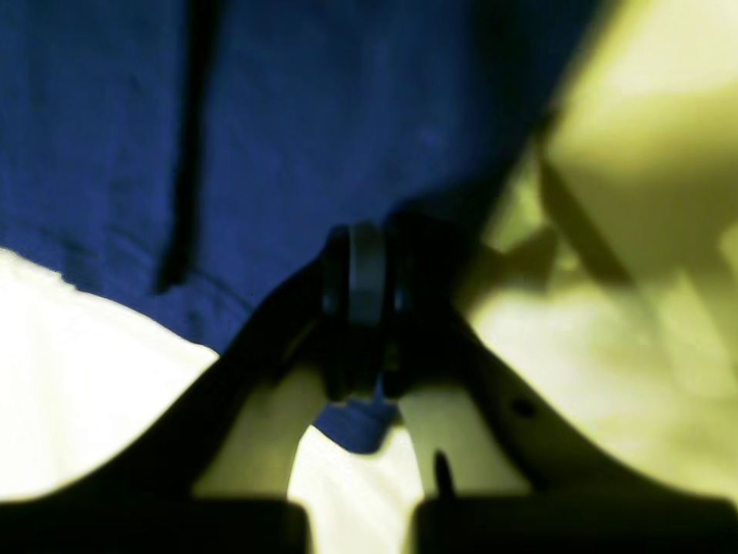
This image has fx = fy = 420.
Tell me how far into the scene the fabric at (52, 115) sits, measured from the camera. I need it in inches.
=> 7.4 inches.
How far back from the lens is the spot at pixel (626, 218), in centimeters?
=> 10.9 centimeters.
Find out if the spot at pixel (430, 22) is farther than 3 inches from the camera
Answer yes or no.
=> Yes
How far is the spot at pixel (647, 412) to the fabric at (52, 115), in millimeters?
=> It comes to 263 millimeters.
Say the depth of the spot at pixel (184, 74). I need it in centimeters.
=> Somewhere near 14.7 centimeters.
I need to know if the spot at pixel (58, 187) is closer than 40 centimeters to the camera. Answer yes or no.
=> Yes
